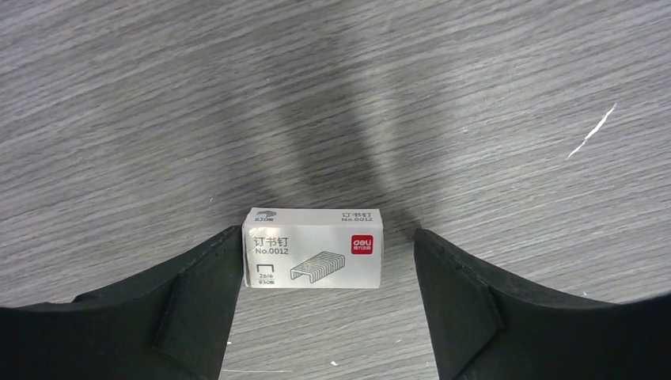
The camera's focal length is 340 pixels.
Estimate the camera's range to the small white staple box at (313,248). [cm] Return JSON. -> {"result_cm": 13.0}
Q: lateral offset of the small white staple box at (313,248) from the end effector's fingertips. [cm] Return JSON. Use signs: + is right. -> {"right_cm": -0.6}
